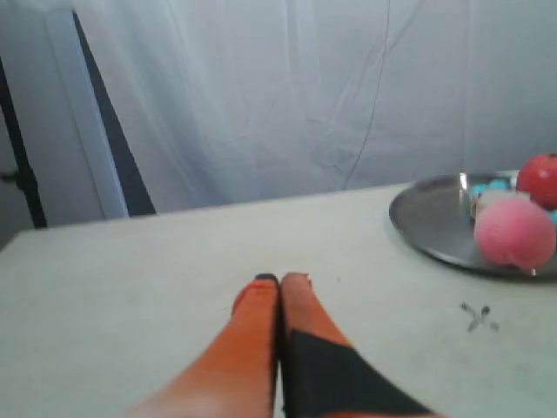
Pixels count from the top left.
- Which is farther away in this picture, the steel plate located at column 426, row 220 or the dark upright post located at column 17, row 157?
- The dark upright post.
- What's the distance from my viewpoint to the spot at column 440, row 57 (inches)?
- 30.4 inches.
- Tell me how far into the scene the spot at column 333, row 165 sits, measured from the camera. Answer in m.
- 0.854 meters.
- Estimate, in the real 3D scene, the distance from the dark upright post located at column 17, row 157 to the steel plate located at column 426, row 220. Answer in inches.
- 28.6 inches.
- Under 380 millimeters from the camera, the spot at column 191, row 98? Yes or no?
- No.
